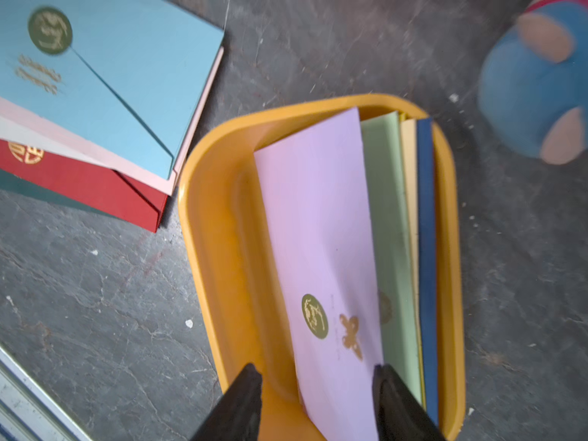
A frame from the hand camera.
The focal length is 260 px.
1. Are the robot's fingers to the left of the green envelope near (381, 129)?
Yes
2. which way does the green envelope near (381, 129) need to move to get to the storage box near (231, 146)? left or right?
left
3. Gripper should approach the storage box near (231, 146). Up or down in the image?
up
